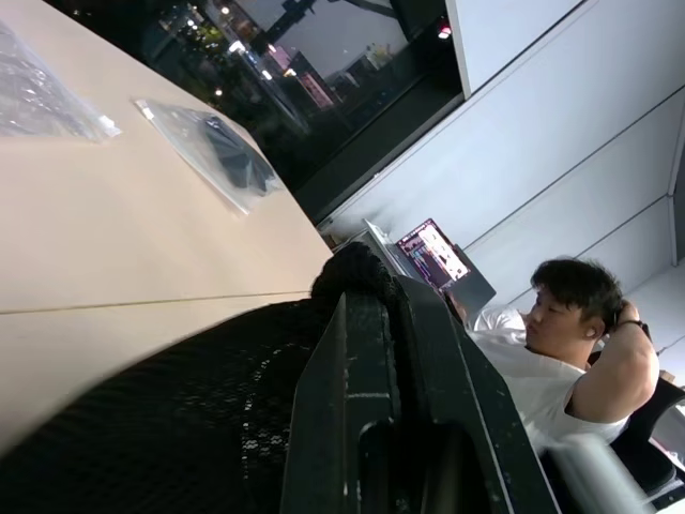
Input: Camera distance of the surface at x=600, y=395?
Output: around 0.813 metres
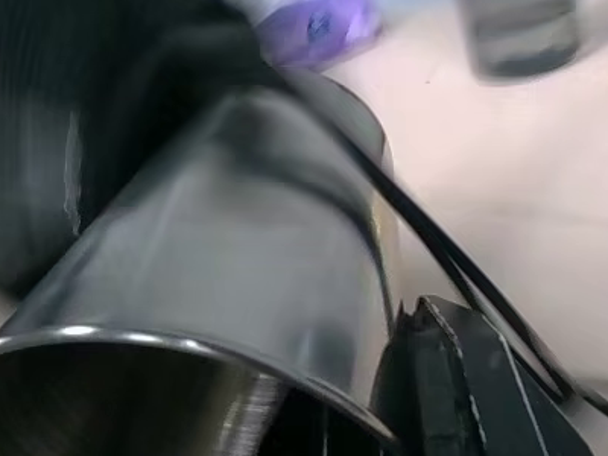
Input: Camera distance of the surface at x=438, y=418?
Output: around 0.064 metres
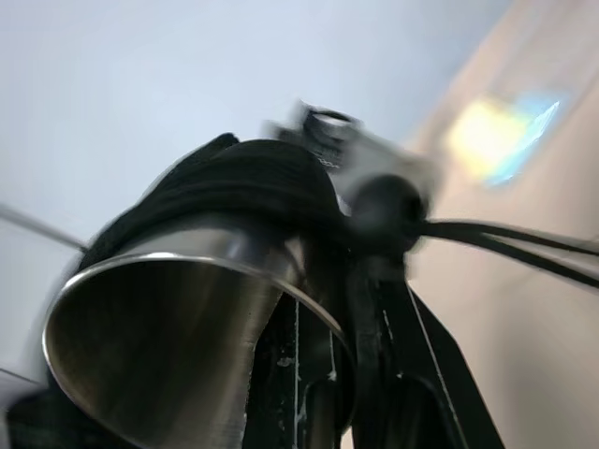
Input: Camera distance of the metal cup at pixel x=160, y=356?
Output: around 0.097 metres
